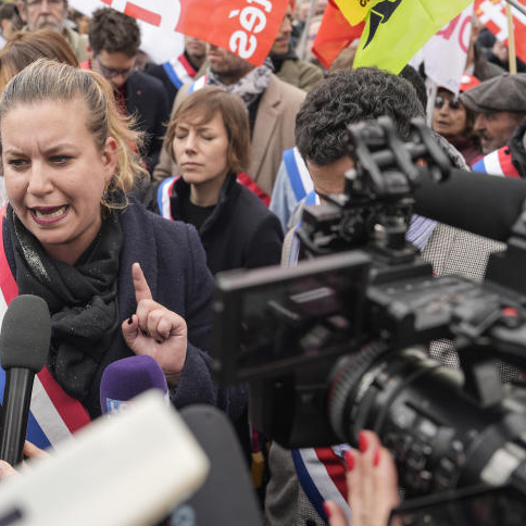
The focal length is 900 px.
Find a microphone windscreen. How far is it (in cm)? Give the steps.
Position in the image: (474, 202)
Endpoints: (415, 198), (523, 205)
Size in pixels = √((523 - 415)² + (205 - 198)²) = 108 px
Physical size ≈ 9.3 cm
Distance from the camera = focal length · physical size / size in pixels = 900 · 9.3 / 108 = 77.5 cm
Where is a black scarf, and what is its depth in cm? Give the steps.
Position in the image: (74, 300)
Endpoints: (11, 207), (85, 398)
Size in pixels = √((85 - 11)² + (398 - 207)²) = 205 px
Physical size ≈ 25.3 cm
Distance from the camera = focal length · physical size / size in pixels = 900 · 25.3 / 205 = 111.1 cm
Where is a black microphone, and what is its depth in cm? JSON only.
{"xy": [505, 208], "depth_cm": 75.3}
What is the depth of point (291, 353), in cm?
71.1
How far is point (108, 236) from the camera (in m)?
1.168
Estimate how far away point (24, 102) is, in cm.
112.3
